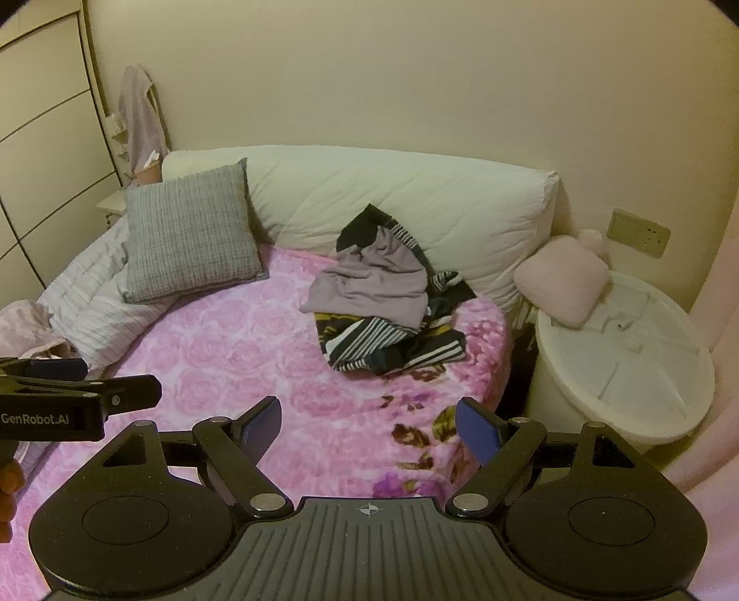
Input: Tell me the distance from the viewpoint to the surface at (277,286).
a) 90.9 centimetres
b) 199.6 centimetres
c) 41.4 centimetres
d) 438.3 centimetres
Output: a
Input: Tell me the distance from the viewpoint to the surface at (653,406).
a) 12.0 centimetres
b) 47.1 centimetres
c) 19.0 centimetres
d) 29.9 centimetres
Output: b
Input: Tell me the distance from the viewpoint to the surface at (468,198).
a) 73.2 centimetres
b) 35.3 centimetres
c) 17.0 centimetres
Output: a
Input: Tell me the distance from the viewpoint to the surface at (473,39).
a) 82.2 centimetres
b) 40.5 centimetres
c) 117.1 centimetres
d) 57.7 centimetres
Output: d
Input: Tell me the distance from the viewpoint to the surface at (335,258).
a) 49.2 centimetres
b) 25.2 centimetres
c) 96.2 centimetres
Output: c
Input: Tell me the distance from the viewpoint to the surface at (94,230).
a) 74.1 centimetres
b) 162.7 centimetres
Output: b
